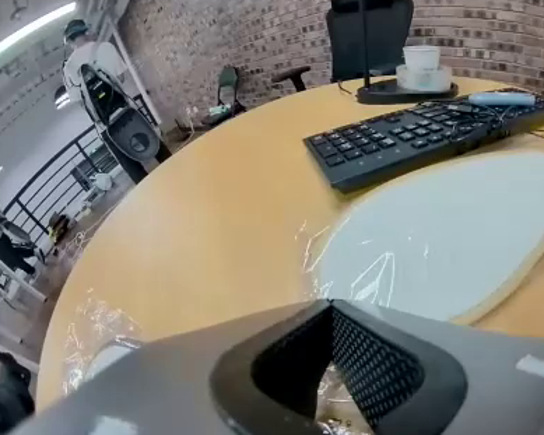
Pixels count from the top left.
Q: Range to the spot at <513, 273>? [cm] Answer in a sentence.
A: The camera is separated from the spot at <513, 273> by 7.2 centimetres.
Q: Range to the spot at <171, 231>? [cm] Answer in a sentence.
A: The camera is separated from the spot at <171, 231> by 27.6 centimetres.
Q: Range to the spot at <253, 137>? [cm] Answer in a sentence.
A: The camera is separated from the spot at <253, 137> by 39.7 centimetres.
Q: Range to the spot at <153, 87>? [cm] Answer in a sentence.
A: The camera is separated from the spot at <153, 87> by 339.0 centimetres.
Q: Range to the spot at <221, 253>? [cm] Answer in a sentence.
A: The camera is separated from the spot at <221, 253> by 21.2 centimetres.
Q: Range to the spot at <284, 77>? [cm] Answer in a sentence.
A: The camera is separated from the spot at <284, 77> by 96.6 centimetres.
